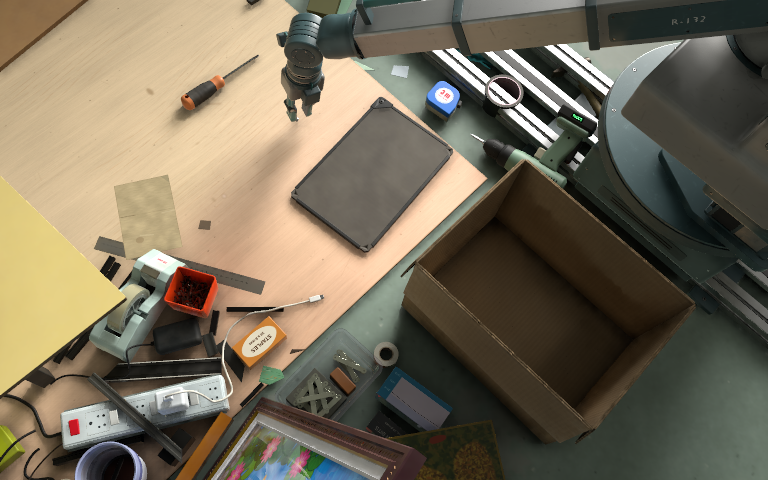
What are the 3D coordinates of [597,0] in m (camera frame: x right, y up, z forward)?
(0.303, 0.340, 0.962)

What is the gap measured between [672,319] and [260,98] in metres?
0.926

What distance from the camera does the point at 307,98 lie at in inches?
50.04

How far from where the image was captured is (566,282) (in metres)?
1.355

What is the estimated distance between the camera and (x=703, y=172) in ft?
3.313

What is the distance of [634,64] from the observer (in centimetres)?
127.8

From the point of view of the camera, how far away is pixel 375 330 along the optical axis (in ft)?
4.240

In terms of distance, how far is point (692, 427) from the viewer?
1269 millimetres

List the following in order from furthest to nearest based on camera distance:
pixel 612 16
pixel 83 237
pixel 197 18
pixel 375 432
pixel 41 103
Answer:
1. pixel 197 18
2. pixel 41 103
3. pixel 83 237
4. pixel 375 432
5. pixel 612 16

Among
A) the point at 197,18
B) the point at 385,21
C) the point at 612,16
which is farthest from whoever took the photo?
the point at 197,18

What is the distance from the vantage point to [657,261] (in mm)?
1392

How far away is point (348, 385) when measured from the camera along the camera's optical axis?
1.216m

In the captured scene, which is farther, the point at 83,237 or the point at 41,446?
the point at 83,237

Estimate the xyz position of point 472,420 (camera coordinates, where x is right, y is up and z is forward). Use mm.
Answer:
(162, -331, 1243)

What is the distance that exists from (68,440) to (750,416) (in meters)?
1.232

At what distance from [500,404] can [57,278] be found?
78.9cm

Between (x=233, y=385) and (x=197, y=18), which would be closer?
(x=233, y=385)

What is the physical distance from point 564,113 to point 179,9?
0.882 meters

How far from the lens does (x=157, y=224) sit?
1.329 m

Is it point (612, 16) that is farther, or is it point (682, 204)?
point (682, 204)

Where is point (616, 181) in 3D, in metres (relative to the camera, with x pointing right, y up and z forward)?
(0.412, 0.104, 1.202)

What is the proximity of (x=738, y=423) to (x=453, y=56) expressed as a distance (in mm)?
938

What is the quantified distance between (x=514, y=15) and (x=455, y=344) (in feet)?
1.866
